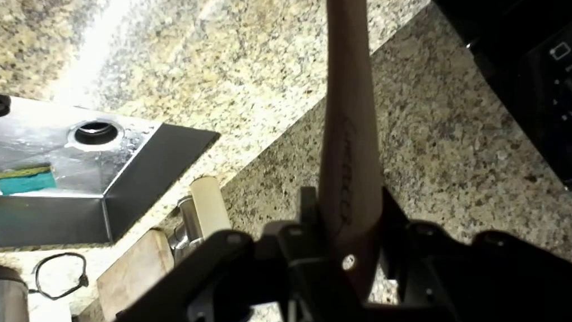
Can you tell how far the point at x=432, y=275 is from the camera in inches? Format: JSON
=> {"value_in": 4.2}
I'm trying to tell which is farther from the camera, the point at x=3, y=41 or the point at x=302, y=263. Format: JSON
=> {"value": "point at x=3, y=41"}
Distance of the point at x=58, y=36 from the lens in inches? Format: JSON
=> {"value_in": 18.6}
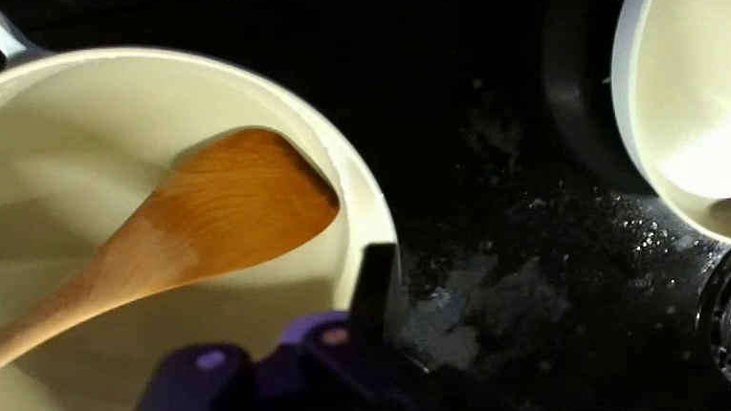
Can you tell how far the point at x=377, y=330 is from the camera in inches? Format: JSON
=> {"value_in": 4.9}
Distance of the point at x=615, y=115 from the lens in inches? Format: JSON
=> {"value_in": 19.3}
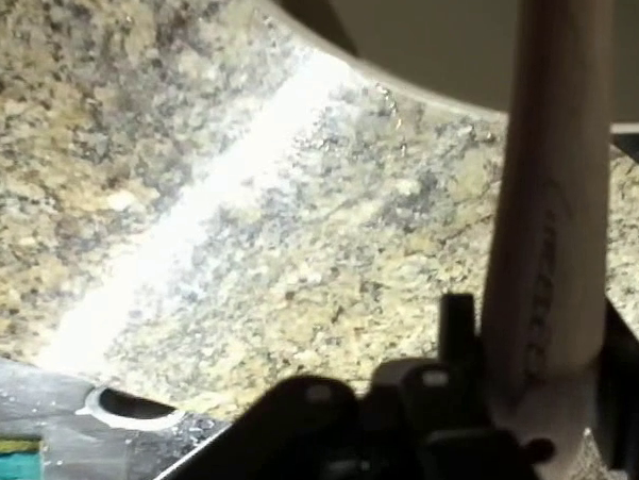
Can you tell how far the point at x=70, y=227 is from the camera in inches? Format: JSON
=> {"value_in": 18.0}
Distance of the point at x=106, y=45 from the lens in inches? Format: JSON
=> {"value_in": 14.5}
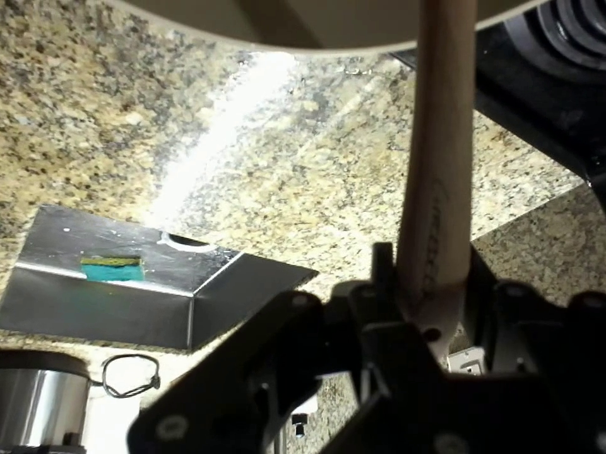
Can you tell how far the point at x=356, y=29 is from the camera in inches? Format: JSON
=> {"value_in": 6.5}
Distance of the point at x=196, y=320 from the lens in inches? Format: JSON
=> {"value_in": 45.0}
